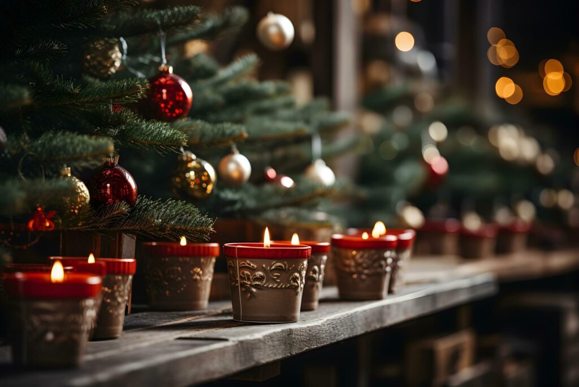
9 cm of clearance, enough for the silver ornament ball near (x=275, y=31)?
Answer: yes
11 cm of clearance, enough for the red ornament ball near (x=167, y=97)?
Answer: yes
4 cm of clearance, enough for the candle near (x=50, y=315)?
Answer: no
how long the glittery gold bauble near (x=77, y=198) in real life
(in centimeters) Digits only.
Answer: 4.8
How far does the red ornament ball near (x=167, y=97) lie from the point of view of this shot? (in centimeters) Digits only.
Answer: 133.6
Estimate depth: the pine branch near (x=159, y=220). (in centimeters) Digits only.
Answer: 119.0
